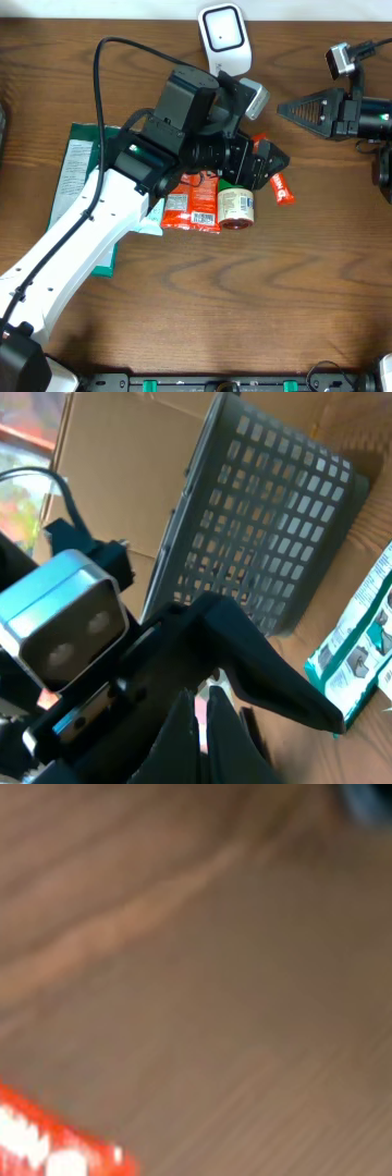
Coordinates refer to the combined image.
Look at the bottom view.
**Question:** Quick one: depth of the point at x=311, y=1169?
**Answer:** 36.4 centimeters

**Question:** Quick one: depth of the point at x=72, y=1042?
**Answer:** 34.1 centimeters

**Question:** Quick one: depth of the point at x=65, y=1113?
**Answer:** 33.0 centimeters

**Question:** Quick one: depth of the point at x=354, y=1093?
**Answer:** 38.9 centimeters

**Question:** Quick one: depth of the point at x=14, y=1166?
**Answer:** 31.3 centimeters

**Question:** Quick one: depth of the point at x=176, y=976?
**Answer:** 37.3 centimeters

